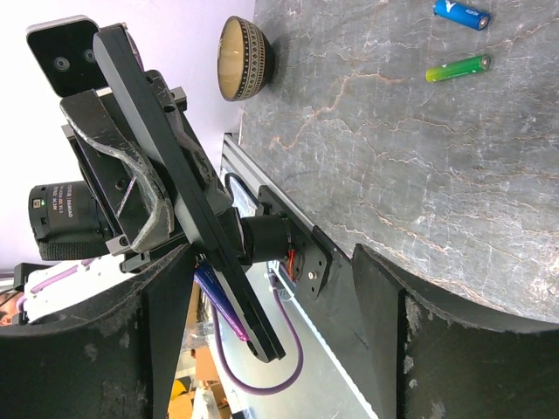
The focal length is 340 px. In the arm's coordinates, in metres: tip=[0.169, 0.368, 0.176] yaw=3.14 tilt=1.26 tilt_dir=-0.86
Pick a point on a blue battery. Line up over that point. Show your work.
Blue battery: at (476, 19)
Going straight down, the gripper lands at: (272, 251)
Error right in the image ≈ -0.012 m (measured parallel to the ground, though from here the point appears right of the landing spot)
Error up in the image ≈ 0.134 m
Image right, in the arm's axes = (cos(yaw), sin(yaw)) = (cos(3.14), sin(3.14)) = (-1.000, 0.002)
Image up, in the arm's axes = (-sin(yaw), cos(yaw)) = (-0.002, -1.000)
Move = error right * image right + error up * image up = -0.012 * (-1.000, 0.002) + 0.134 * (-0.002, -1.000) = (0.012, -0.134) m
New position = tip + move = (0.169, 0.368) + (0.012, -0.134) = (0.181, 0.234) m
Distance to move = sqrt(0.012^2 + (-0.134)^2) = 0.135 m
Lined up to begin with (within 0.02 m)? 0.135 >= 0.02, so no
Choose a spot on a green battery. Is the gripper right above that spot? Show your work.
Green battery: at (478, 65)
Going straight down, the gripper lands at: (272, 251)
Error right in the image ≈ -0.010 m (measured parallel to the ground, though from here the point appears right of the landing spot)
Error up in the image ≈ 0.105 m
Image right, in the arm's axes = (cos(yaw), sin(yaw)) = (cos(3.14), sin(3.14)) = (-1.000, 0.002)
Image up, in the arm's axes = (-sin(yaw), cos(yaw)) = (-0.002, -1.000)
Move = error right * image right + error up * image up = -0.010 * (-1.000, 0.002) + 0.105 * (-0.002, -1.000) = (0.010, -0.105) m
New position = tip + move = (0.169, 0.368) + (0.010, -0.105) = (0.179, 0.263) m
Distance to move = sqrt(0.010^2 + (-0.105)^2) = 0.105 m
Lined up (within 0.02 m)? 0.105 >= 0.02, so no
